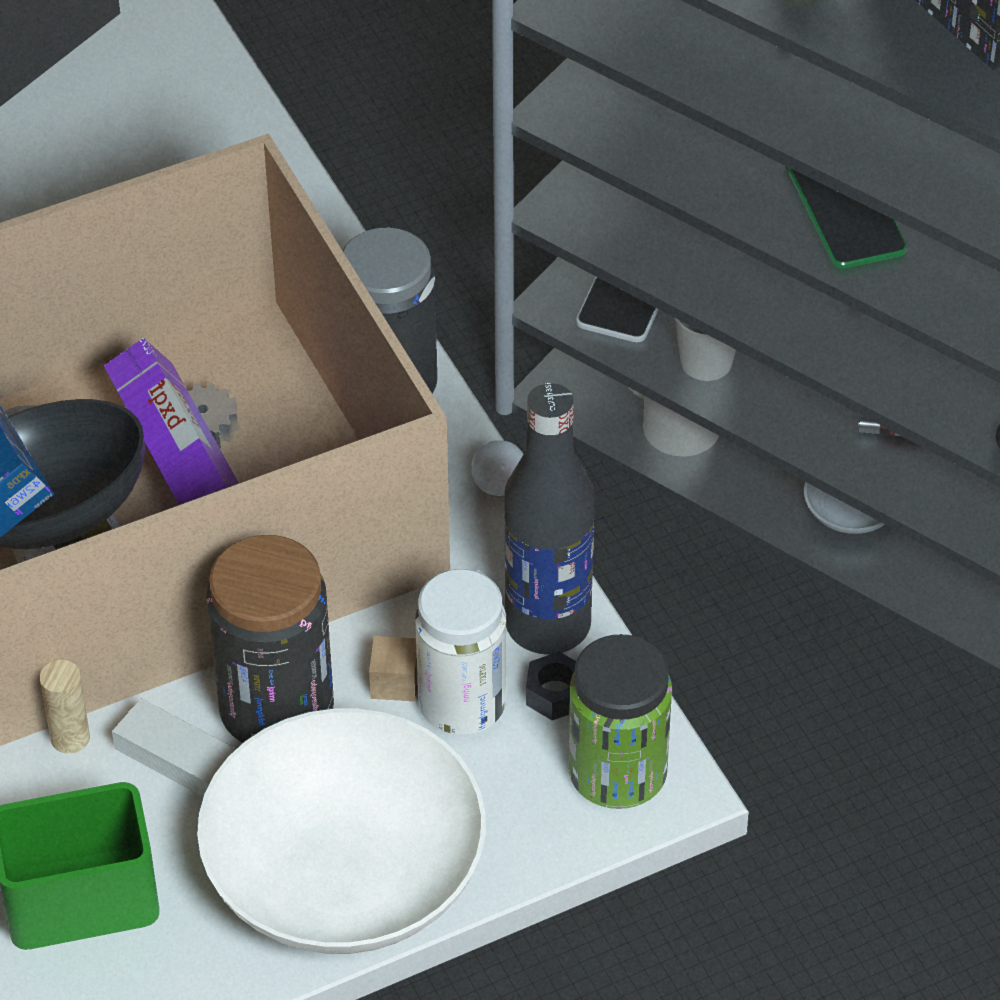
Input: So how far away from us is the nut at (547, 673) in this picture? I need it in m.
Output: 2.39 m
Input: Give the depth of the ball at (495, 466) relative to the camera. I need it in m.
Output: 2.48 m
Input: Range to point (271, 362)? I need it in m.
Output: 2.59 m
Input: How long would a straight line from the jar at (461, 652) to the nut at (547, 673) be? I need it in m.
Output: 0.11 m
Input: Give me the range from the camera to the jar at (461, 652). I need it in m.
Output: 2.30 m
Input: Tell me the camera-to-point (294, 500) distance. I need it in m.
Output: 2.32 m
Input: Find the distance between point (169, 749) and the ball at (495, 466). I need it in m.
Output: 0.32 m
